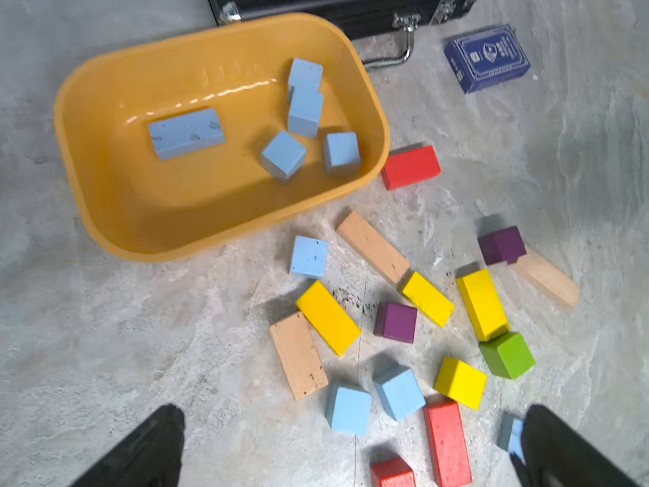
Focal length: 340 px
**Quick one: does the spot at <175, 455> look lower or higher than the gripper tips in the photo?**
The spot at <175, 455> is lower in the photo.

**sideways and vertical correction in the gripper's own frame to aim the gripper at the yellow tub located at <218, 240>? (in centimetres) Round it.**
The sideways and vertical offset from the gripper's axis to the yellow tub located at <218, 240> is 10 centimetres to the left and 4 centimetres down.

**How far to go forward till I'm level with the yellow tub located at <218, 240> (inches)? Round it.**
The yellow tub located at <218, 240> is 6 inches ahead.

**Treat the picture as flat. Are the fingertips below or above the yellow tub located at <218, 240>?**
In the picture, the fingertips are below the yellow tub located at <218, 240>.

